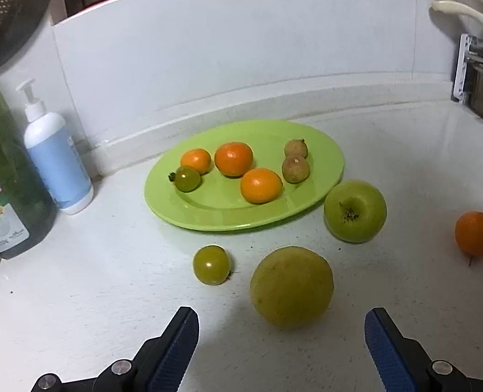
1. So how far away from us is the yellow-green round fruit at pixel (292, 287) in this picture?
~143 mm
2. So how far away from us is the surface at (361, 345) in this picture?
~143 mm
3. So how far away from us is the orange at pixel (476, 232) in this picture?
~158 mm
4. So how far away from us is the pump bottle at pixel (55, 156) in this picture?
~283 mm
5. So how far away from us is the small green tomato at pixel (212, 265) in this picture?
~193 mm
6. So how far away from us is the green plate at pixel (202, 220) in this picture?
~238 mm
